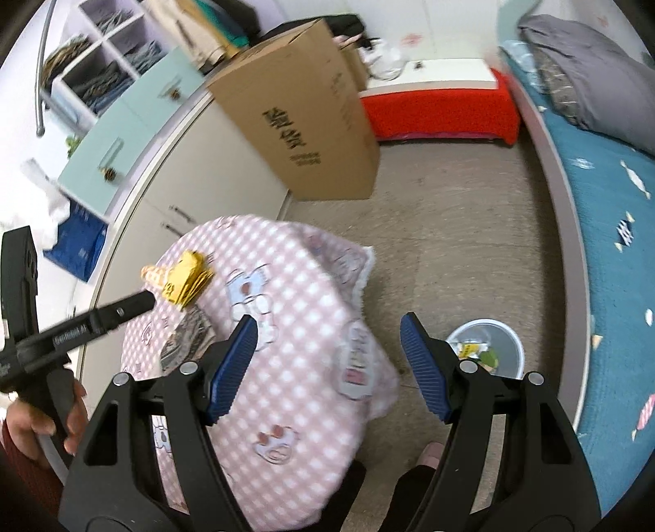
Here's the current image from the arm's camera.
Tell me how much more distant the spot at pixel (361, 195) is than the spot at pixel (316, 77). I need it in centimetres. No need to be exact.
53 centimetres
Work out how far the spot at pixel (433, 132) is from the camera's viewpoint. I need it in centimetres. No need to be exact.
111 centimetres
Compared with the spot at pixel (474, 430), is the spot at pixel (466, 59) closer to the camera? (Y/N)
N
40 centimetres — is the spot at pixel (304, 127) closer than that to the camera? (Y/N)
N
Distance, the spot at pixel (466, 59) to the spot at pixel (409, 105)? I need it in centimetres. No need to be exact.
50 centimetres
